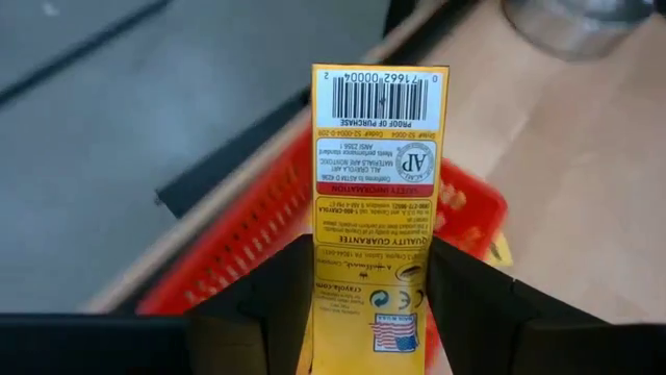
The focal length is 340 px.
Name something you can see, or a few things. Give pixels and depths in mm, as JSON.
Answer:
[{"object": "packet", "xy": [379, 178], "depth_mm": 93}]

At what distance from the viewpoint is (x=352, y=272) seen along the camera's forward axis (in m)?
0.10

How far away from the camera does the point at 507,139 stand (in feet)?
0.89

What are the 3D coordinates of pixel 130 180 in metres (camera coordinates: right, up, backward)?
(-0.630, 0.032, -1.026)

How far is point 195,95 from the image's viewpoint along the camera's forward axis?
4.011 feet

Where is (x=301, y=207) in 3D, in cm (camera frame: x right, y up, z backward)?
(-2.2, -1.1, -21.4)

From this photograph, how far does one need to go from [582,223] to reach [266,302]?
10.42 inches

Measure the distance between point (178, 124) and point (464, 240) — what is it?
1.17m

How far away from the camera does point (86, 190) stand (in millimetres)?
998

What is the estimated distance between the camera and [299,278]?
8.0 cm

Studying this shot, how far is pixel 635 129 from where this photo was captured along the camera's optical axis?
0.943 ft

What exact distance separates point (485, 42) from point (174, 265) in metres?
0.32

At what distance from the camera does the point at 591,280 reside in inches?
8.93

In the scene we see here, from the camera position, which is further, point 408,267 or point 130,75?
point 130,75

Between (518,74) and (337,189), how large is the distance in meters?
0.28

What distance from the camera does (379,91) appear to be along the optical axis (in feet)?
0.28

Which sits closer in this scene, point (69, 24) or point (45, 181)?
point (45, 181)

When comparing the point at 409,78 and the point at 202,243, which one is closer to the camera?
the point at 409,78
